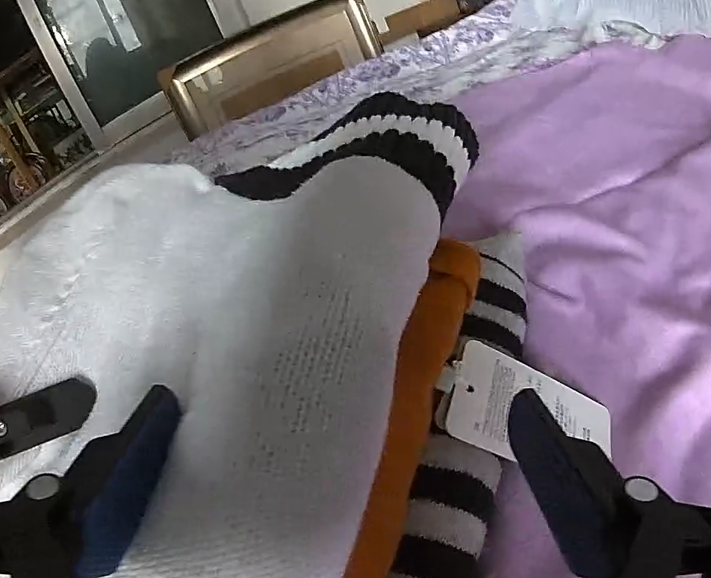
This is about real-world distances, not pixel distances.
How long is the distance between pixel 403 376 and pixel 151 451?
0.09 meters

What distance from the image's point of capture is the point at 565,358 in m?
0.22

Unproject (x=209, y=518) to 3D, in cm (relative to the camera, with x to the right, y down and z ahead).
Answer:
(-2.9, 4.6, 8.0)

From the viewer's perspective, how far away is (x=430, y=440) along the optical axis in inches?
6.34

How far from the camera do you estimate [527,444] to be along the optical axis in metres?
0.10

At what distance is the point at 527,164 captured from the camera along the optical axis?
35.0 centimetres

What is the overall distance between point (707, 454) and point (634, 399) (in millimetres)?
48

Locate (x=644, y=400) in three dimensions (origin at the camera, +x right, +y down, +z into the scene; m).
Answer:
(0.136, 0.054, 0.182)

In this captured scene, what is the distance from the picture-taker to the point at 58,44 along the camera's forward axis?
105.9cm

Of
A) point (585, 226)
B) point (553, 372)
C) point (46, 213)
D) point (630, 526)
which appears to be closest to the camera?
point (630, 526)

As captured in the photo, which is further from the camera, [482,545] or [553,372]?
[553,372]

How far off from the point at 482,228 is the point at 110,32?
1.39 meters

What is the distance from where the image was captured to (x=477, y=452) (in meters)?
0.16

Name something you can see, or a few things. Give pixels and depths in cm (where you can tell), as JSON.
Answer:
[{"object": "white sock", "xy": [234, 324]}, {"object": "window", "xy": [47, 10]}, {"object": "black-and-white cuff", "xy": [405, 145], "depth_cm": 17.2}, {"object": "paper tag", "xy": [491, 388], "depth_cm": 17.6}, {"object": "striped sock", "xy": [443, 548], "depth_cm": 13.5}, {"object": "orange cloth", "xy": [405, 436], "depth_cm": 14.4}]

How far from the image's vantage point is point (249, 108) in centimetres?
128.7

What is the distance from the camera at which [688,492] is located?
14.3cm

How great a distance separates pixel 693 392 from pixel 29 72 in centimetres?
181.3

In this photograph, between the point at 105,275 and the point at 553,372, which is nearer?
the point at 105,275
